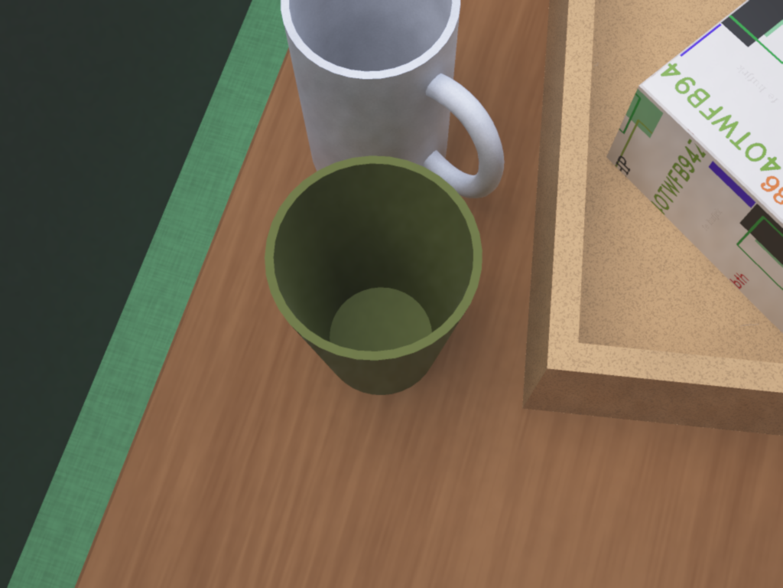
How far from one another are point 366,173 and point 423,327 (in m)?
0.104

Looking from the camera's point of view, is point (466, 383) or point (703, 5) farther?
point (703, 5)

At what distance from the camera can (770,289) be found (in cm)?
39.8

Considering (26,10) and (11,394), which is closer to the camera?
(26,10)

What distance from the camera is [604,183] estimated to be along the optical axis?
1.436 ft

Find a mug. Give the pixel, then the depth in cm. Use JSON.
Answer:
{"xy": [391, 96], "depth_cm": 34.4}

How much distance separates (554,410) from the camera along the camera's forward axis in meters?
0.405

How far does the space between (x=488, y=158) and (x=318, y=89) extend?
7.0 cm

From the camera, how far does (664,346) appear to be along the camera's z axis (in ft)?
1.354

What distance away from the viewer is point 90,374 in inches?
44.45

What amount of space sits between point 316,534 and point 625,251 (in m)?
0.187

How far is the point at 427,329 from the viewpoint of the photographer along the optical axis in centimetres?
41.6

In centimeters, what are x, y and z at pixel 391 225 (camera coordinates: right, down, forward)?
(0.0, -2.7, 36.7)

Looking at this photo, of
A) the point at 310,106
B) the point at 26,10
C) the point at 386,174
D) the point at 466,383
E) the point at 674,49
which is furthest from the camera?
the point at 26,10

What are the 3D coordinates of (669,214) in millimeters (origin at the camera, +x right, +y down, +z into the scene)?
(128, -36, 427)

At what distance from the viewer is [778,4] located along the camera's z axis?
0.389m

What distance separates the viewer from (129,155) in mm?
1060

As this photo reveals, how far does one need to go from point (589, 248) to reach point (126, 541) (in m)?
0.241
